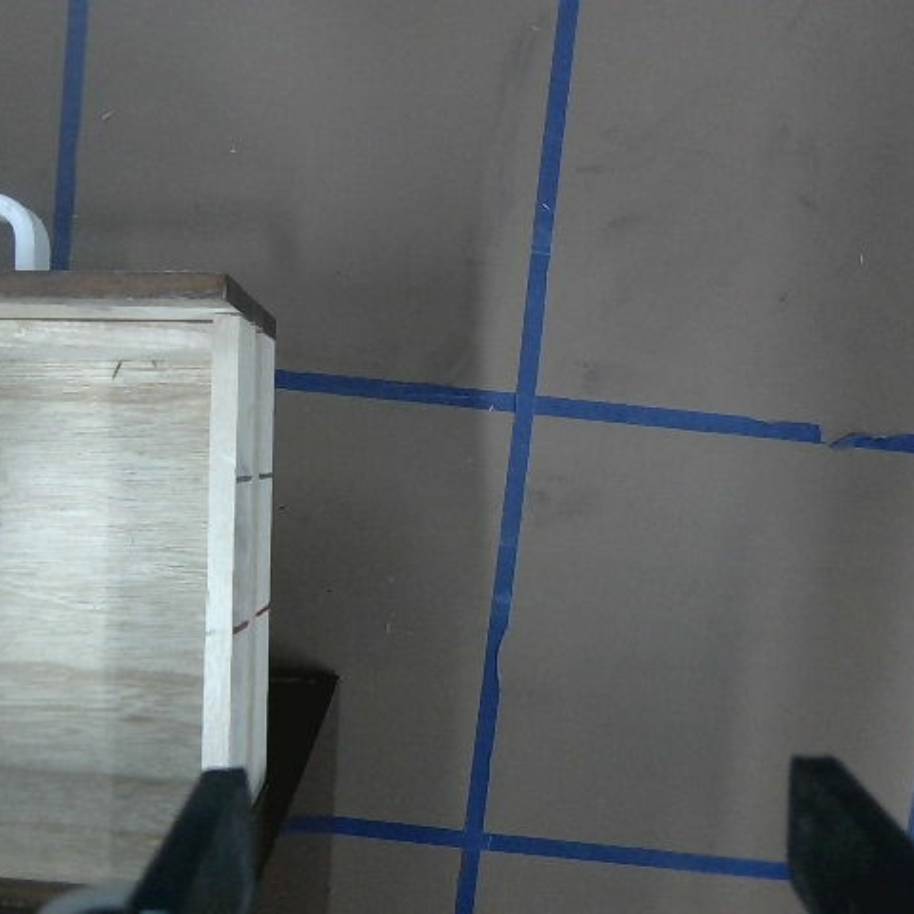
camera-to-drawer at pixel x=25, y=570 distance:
34.7 cm
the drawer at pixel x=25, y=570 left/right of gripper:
left
